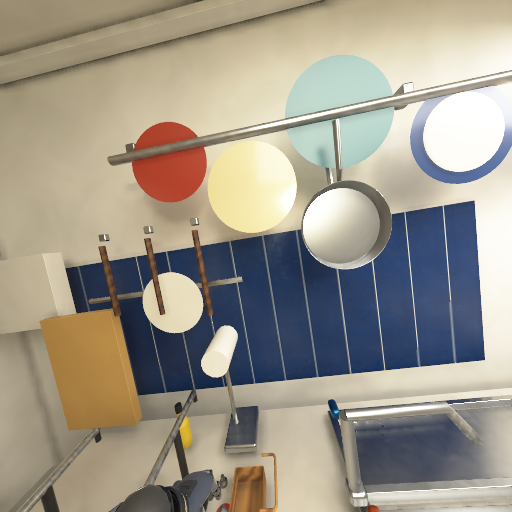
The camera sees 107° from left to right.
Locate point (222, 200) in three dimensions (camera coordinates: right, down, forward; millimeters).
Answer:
(-130, -215, 732)

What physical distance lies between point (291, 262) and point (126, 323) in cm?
101.7

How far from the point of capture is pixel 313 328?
1.033 m

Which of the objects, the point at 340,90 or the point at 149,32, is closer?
the point at 340,90

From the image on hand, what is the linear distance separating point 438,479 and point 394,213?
98.6 centimetres

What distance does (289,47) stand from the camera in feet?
3.011

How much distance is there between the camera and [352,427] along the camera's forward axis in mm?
514

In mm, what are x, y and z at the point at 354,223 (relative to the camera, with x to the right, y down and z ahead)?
(356, -117, 683)

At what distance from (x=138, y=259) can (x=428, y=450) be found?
1.473 meters

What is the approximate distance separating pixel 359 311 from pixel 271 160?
87.2 centimetres

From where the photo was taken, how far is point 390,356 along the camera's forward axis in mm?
1019

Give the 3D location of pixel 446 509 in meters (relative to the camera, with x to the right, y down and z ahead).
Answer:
(0.522, 0.694, 0.518)

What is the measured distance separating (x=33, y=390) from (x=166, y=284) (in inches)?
51.28

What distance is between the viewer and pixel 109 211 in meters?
1.057

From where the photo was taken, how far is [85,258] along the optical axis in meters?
1.094

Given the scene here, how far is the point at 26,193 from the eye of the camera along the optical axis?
3.543ft

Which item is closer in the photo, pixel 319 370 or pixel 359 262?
pixel 359 262

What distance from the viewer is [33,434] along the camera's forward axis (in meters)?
1.144

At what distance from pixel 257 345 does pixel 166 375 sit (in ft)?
1.898

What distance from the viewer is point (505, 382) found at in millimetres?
1000

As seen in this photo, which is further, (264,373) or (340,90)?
(264,373)
